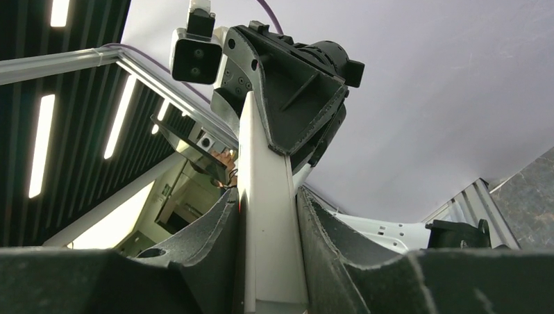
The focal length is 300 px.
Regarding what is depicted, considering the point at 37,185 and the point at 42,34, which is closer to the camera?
the point at 42,34

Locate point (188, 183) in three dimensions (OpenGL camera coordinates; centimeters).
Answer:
(-136.5, -40.3, -460.2)

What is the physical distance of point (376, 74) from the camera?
64.4 cm

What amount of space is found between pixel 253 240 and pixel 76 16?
2.73 m

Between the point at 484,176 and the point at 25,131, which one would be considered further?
the point at 25,131

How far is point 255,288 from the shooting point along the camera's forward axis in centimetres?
10.5

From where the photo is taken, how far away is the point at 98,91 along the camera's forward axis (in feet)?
9.16

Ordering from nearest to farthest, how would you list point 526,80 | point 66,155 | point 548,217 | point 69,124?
1. point 548,217
2. point 526,80
3. point 69,124
4. point 66,155

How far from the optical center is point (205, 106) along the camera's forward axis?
805 mm

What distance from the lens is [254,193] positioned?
0.14 m

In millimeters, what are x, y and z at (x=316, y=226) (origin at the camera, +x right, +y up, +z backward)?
(12, -22, -93)

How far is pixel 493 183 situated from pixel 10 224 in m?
3.73

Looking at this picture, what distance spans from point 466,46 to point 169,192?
447.3 centimetres

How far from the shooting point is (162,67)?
798 mm

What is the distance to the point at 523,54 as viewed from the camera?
1.816ft

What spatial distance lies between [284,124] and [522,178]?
0.60 m

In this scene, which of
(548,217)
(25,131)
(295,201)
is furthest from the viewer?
(25,131)

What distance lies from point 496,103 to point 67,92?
2.93 meters

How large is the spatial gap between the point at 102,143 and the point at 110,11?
1.46 meters

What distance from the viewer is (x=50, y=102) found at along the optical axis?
2385 mm

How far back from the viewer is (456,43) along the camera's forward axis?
57.7cm

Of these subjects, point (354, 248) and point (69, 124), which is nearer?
point (354, 248)

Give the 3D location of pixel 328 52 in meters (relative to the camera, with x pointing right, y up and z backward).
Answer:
(0.049, 0.101, -0.290)
